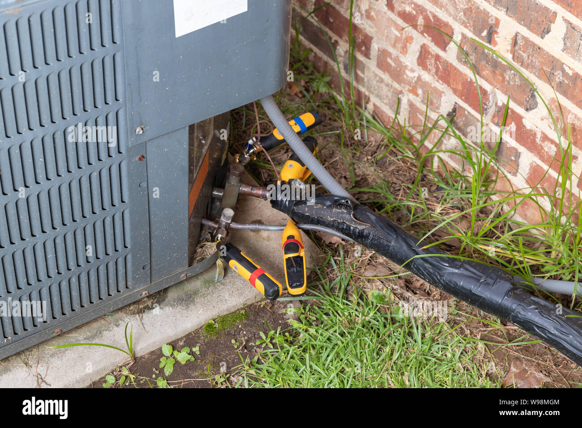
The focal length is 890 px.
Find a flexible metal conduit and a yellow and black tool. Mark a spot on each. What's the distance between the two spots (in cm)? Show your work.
Flexible metal conduit: pixel (302, 148), depth ≈ 218.3 cm
Yellow and black tool: pixel (294, 259), depth ≈ 219.7 cm
Difference in the image plane ≈ 27.4 cm
Depth difference = 219.7 - 218.3 = 1.4 cm
Total distance = sqrt(difference in the image plane^2 + depth difference^2) = sqrt(27.4^2 + 1.4^2) = 27.4 cm
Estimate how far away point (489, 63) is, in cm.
220.0
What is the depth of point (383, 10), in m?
2.410
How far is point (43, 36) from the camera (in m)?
1.651
